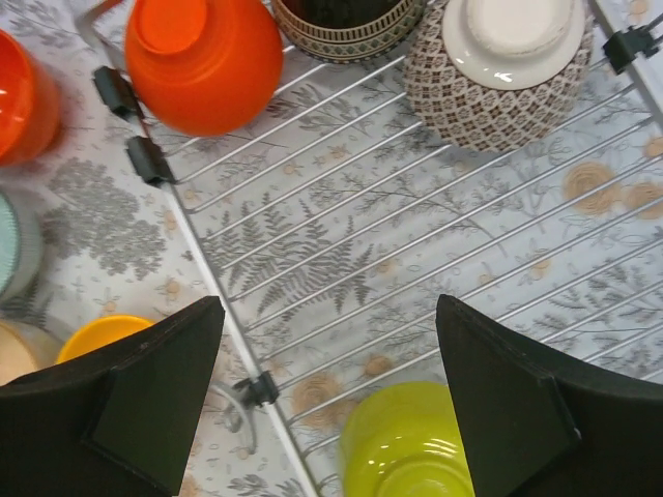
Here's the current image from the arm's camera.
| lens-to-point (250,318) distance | 333 mm |
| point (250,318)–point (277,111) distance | 171 mm |
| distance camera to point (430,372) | 313 mm |
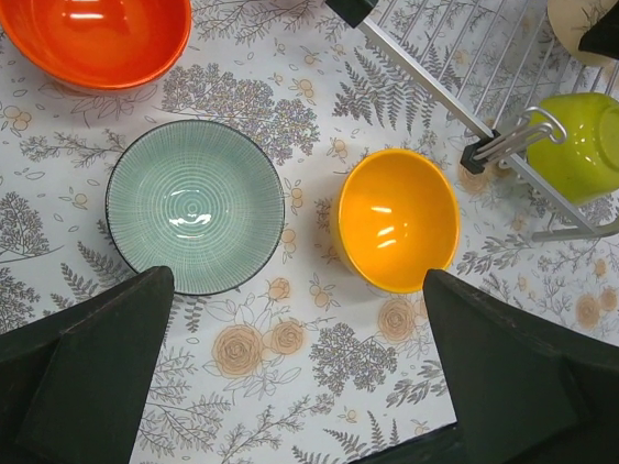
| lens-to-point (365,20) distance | 319 mm |
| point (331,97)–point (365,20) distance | 76 mm |
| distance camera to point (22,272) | 279 mm |
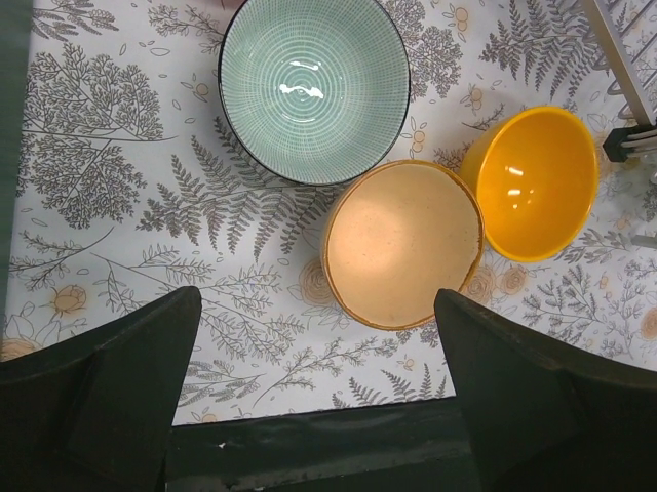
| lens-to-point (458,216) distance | 276 mm |
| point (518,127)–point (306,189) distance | 159 mm |
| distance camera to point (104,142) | 247 mm |
